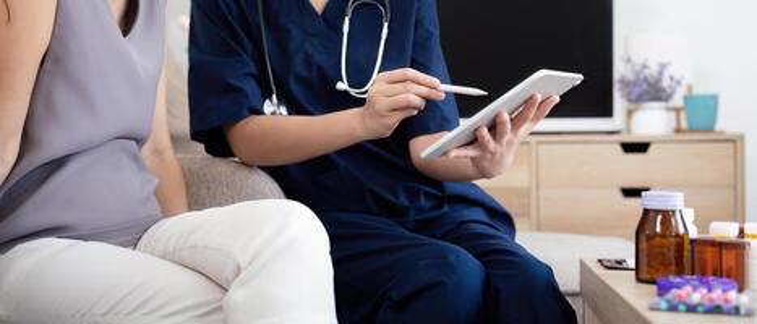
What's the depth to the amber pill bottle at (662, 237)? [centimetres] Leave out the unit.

194.9

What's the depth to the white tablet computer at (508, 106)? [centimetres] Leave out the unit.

207.1

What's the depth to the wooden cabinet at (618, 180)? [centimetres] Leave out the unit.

374.0

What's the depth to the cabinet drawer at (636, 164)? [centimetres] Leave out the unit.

372.3

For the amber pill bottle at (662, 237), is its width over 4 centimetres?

yes

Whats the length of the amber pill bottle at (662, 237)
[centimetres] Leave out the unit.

11.7

